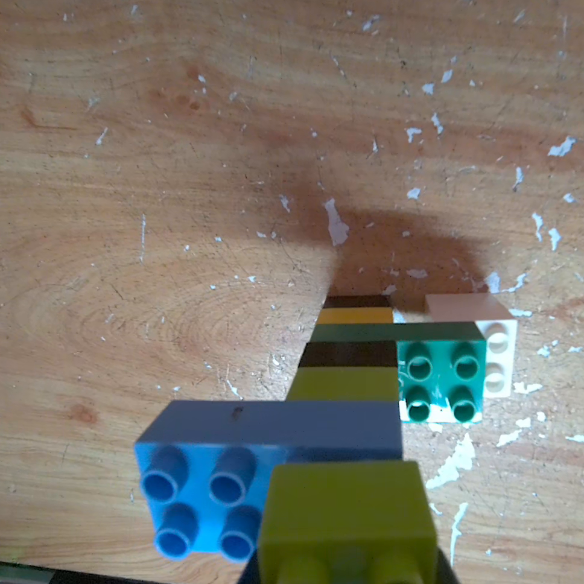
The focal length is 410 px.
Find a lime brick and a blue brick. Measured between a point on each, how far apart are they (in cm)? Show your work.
Lime brick: pixel (346, 555), depth ≈ 6.2 cm
Blue brick: pixel (210, 449), depth ≈ 8.3 cm
Gap in the image plane ≈ 2.9 cm
Depth gap = 8.3 − 6.2 = 2.1 cm
Distance = √(gap in the image plane² + depth gap²) = √(2.9² + 2.1²) = 3.6 cm
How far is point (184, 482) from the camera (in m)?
0.085
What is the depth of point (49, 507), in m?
0.252
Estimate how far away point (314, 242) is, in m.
0.190
